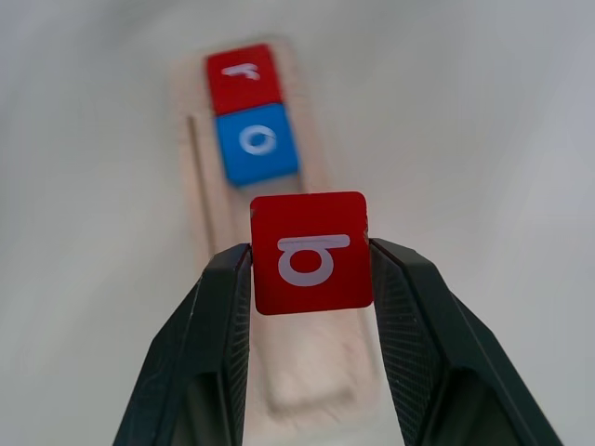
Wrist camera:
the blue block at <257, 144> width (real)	0.035 metres
